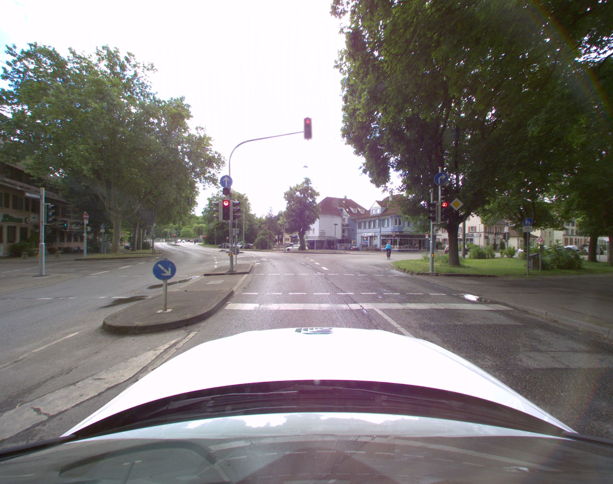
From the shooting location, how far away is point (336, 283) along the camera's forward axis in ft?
26.9

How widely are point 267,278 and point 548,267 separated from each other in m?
16.8

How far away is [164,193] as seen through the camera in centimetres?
3251

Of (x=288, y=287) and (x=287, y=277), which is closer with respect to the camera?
(x=288, y=287)

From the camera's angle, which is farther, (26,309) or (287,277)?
(287,277)

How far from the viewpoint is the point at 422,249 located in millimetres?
40875

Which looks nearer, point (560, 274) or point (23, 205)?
point (560, 274)

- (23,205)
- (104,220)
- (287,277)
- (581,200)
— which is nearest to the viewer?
(287,277)

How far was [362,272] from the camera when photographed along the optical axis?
38.0 ft

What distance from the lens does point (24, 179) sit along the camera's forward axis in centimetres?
2413

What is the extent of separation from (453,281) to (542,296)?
2689mm

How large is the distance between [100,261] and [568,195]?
125 feet

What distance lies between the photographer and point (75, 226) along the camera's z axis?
1274 inches

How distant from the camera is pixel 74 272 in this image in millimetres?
12730

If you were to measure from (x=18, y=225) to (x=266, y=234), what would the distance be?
30078 millimetres

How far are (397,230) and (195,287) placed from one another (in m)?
41.4

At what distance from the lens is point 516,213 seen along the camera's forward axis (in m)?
23.7

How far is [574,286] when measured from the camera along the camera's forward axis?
8.46 metres

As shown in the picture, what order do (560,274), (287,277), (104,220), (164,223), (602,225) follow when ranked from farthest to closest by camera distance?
(164,223)
(104,220)
(602,225)
(560,274)
(287,277)

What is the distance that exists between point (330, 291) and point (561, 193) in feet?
74.9

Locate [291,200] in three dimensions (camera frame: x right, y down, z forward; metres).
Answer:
(-3.09, -6.51, 37.63)

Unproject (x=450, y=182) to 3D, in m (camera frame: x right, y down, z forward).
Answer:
(7.73, -3.18, 12.72)

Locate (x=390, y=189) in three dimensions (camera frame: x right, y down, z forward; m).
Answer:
(5.82, -3.69, 16.85)
